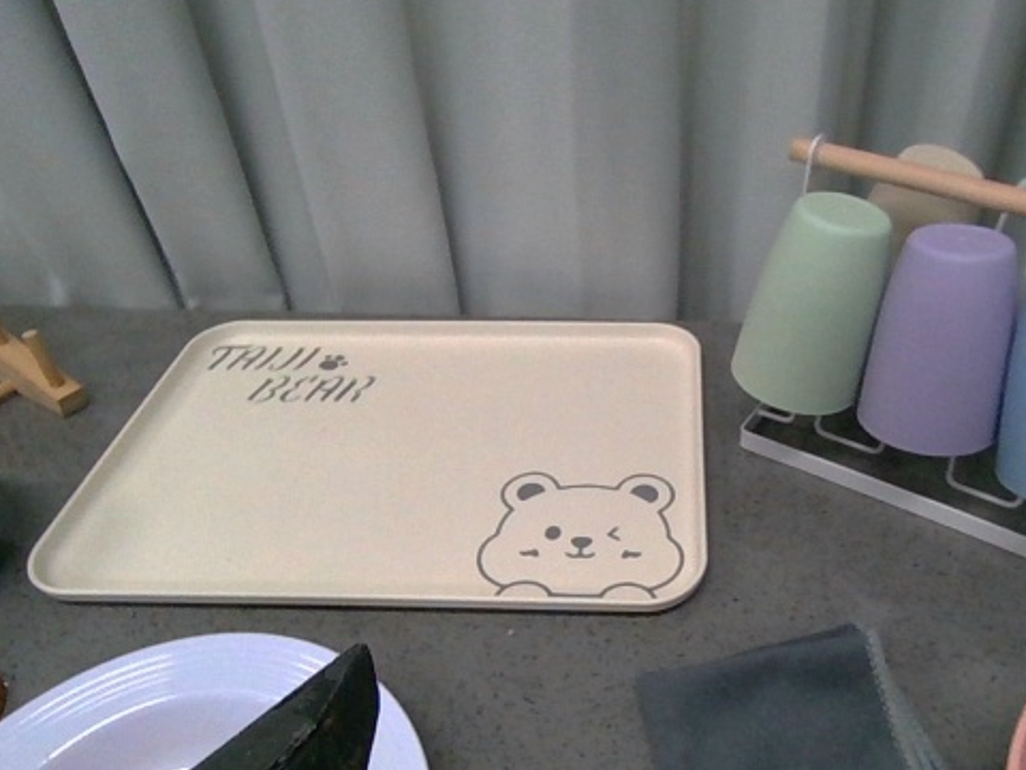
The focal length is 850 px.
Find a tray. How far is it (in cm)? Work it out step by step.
Location: (449, 465)
Opposite edges: (101, 457), (701, 468)
Apparent size = sqrt((701 - 101)^2 + (468 - 457)^2) = 600 px
True size: about 39.0 cm
Depth = focal length * true size / apparent size = 850 * 39.0 / 600 = 55.2 cm
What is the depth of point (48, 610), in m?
0.470
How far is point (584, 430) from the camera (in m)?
0.580
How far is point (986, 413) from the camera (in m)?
0.452
